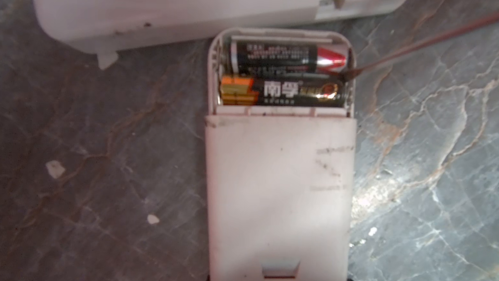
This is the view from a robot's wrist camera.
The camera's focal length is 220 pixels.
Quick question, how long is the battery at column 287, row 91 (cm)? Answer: 4.4 centimetres.
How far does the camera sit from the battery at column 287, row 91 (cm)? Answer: 7.5 centimetres.
